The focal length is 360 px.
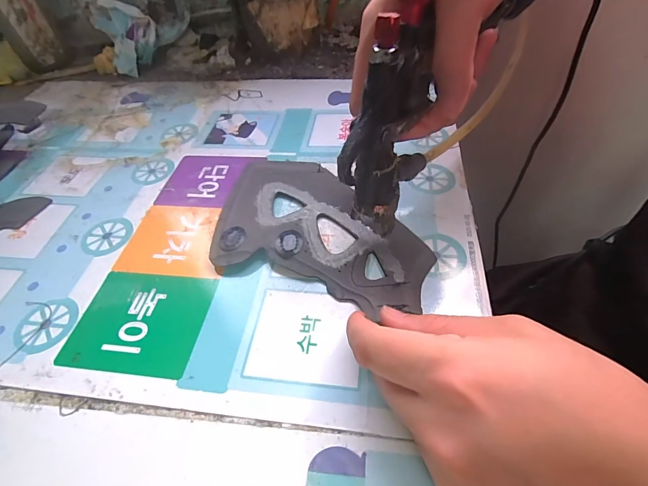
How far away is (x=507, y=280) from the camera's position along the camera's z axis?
0.43 meters

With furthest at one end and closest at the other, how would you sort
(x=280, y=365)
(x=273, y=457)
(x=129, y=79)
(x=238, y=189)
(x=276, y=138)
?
(x=129, y=79)
(x=276, y=138)
(x=238, y=189)
(x=280, y=365)
(x=273, y=457)

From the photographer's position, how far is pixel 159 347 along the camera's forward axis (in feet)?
0.75

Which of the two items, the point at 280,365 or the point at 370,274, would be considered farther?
the point at 370,274

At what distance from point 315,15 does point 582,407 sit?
0.47 meters

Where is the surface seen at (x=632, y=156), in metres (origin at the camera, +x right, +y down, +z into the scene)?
(0.563, -0.158, 0.663)

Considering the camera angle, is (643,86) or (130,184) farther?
(643,86)

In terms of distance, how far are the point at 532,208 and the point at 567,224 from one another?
0.254 ft

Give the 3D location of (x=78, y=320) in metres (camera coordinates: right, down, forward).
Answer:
(-0.166, 0.052, 0.246)

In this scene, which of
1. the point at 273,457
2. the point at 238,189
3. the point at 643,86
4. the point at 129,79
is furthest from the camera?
the point at 643,86

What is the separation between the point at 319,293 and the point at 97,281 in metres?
0.16

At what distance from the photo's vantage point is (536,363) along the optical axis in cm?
13.8

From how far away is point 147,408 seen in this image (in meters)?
0.20

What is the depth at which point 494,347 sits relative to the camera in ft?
0.47

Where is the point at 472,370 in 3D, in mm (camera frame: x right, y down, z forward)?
(54, 47, 133)

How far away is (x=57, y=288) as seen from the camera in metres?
0.27

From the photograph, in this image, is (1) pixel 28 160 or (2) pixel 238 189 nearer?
(2) pixel 238 189

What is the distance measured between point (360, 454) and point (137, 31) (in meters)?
0.55

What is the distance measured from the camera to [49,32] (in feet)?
1.69

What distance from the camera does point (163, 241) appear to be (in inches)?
11.34

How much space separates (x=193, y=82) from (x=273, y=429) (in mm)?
440

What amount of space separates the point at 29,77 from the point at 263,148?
412 millimetres

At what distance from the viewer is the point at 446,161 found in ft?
1.05
